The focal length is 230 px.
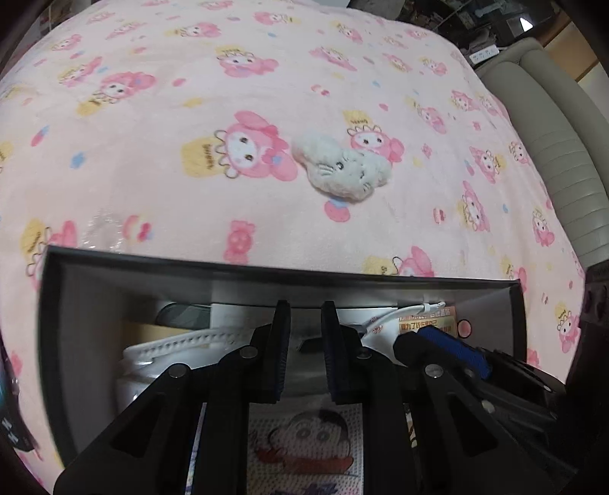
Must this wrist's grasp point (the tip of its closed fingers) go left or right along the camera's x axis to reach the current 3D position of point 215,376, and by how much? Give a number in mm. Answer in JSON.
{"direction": "left", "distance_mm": 28}

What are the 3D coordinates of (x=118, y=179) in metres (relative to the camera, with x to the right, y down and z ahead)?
(-0.152, -0.056, 0.143)

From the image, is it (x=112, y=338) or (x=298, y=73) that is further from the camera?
(x=298, y=73)

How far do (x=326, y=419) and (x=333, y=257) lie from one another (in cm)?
12.7

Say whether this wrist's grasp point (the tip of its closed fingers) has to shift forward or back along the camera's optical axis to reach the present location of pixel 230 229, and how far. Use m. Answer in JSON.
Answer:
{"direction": "forward", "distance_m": 0.037}

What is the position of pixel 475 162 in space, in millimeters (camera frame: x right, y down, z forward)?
(331, -164, 334)

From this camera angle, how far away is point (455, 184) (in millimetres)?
285

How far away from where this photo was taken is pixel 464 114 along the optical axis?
38.1 cm

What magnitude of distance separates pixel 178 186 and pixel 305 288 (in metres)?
0.136

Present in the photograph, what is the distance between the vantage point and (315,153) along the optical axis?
196 millimetres

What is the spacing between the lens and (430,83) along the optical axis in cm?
40.8

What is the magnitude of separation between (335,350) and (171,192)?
0.526 feet

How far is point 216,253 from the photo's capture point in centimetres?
15.9

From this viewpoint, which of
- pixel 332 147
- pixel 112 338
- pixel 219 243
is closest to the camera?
pixel 112 338

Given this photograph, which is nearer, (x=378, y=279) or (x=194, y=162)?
(x=378, y=279)

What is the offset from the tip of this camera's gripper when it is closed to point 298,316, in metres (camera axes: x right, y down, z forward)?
(-0.003, 0.008, 0.011)

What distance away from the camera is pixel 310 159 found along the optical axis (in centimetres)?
19.9

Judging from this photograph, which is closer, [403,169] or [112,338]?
[112,338]

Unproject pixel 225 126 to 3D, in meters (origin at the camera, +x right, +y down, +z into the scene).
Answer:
(-0.073, -0.113, 0.189)

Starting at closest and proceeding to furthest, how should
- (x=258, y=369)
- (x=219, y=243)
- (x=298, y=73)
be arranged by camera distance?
(x=258, y=369)
(x=219, y=243)
(x=298, y=73)

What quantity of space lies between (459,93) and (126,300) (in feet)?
2.427

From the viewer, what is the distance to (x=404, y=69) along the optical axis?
0.394 metres

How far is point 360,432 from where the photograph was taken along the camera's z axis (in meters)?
0.113

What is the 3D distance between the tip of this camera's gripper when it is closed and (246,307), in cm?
3.8

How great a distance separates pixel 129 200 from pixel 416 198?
0.288 meters

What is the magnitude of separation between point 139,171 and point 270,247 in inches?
5.13

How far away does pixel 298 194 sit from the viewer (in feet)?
0.657
